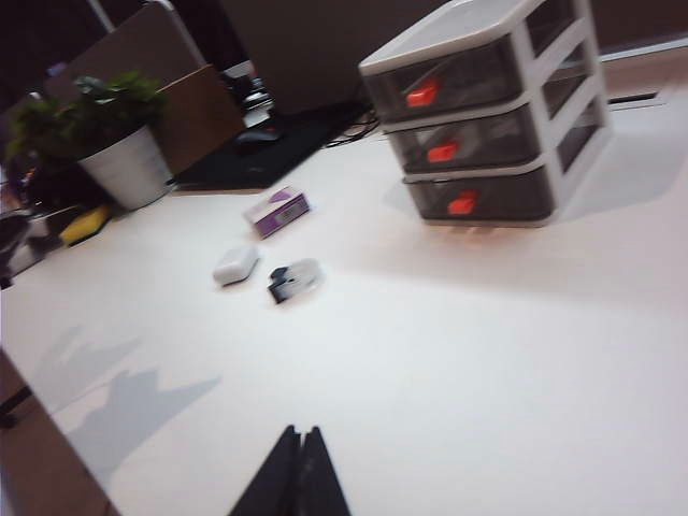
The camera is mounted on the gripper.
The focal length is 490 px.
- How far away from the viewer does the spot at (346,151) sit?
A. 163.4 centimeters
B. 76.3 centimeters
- B. 76.3 centimeters
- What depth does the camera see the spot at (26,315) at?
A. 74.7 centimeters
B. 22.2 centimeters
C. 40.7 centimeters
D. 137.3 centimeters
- A. 74.7 centimeters
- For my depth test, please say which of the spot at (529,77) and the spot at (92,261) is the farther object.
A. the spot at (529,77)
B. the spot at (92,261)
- B. the spot at (92,261)
